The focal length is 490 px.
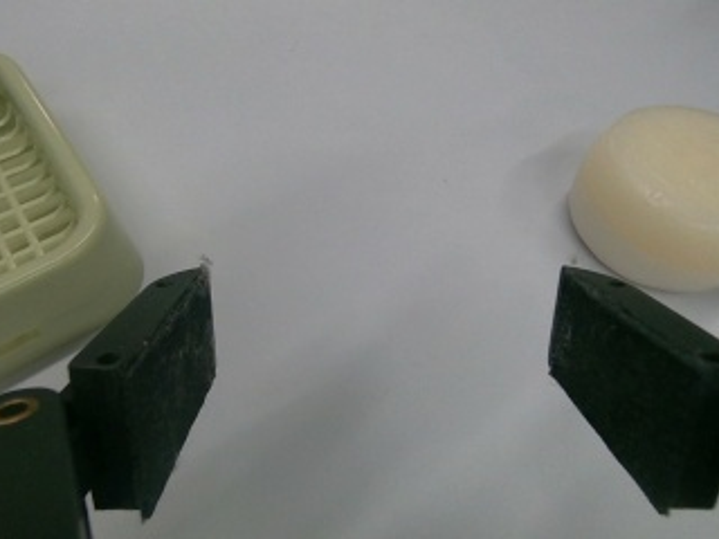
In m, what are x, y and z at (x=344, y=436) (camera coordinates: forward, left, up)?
(0.142, 0.004, -0.049)

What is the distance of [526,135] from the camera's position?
0.22 meters

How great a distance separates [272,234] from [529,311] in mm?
95

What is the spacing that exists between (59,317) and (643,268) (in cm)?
18.7

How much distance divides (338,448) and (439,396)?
0.04m

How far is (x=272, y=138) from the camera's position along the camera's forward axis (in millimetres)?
210

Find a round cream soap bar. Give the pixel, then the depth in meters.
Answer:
(686, 192), 0.158 meters

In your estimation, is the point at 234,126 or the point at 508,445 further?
the point at 234,126

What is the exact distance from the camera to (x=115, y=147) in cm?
20.1

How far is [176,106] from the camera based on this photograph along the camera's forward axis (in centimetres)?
21.7

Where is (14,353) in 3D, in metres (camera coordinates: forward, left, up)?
(0.138, 0.102, -0.025)

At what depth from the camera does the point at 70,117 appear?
8.24 inches

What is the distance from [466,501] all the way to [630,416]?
7.0 centimetres

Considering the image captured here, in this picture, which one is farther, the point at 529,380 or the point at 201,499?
the point at 529,380

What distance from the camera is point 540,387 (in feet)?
0.51

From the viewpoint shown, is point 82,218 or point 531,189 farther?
point 531,189

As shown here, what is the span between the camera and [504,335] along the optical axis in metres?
0.16

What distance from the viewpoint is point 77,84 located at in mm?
222
